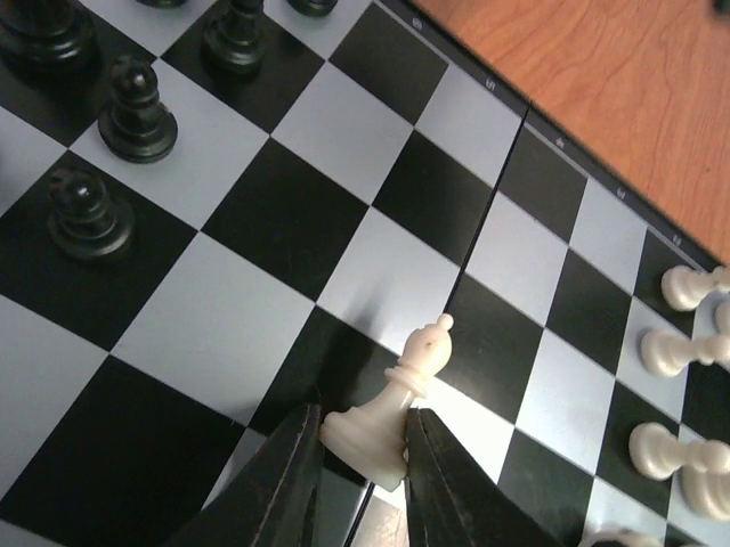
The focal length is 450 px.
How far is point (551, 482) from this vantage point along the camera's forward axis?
122 millimetres

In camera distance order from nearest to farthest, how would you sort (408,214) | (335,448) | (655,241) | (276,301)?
(335,448) < (276,301) < (408,214) < (655,241)

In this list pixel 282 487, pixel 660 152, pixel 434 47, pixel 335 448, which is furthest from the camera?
pixel 660 152

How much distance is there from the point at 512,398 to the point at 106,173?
116 millimetres

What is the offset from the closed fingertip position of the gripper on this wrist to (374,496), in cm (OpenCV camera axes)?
(0.2, 1.6, 0.7)

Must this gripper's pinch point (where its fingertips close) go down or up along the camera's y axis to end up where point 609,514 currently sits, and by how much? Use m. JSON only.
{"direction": "down", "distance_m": 0.034}

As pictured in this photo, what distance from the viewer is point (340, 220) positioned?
0.116 m

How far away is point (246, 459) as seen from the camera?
9.3 centimetres

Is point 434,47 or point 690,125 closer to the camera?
point 434,47

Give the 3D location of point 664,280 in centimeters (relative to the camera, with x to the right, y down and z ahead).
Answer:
(11.0, 0.2, 16.1)

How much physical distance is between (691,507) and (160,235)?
17.6 centimetres

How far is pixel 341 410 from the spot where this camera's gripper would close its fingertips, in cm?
1.0

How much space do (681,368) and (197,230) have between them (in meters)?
0.154

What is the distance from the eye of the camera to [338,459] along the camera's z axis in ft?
0.330

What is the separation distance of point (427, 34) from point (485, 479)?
136 millimetres

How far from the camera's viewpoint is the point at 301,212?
0.112 m

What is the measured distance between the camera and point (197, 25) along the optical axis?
0.113m

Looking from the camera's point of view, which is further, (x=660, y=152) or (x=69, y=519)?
(x=660, y=152)

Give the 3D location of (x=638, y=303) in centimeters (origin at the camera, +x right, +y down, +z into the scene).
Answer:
(9.7, 1.0, 15.4)

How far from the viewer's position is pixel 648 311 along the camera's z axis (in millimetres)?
155

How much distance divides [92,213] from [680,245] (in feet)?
0.644

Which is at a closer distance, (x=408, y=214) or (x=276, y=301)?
(x=276, y=301)

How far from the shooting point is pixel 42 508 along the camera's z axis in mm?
79

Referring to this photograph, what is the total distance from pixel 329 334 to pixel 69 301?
0.055m

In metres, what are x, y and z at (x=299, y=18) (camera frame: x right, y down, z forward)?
(-0.018, -0.073, 0.126)

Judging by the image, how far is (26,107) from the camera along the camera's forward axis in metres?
0.093

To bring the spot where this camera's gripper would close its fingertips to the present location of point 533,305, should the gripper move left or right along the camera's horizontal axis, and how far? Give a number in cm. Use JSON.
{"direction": "right", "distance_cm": 5.1}
